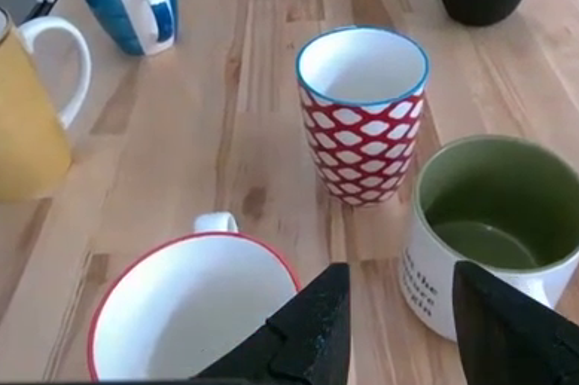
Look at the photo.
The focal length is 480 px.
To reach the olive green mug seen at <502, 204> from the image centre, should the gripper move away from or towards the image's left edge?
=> away from
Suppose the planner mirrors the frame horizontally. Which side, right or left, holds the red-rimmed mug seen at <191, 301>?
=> right
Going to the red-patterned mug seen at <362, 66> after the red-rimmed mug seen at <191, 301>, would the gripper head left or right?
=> right
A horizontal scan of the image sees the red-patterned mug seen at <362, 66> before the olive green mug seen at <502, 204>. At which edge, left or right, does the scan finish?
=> right
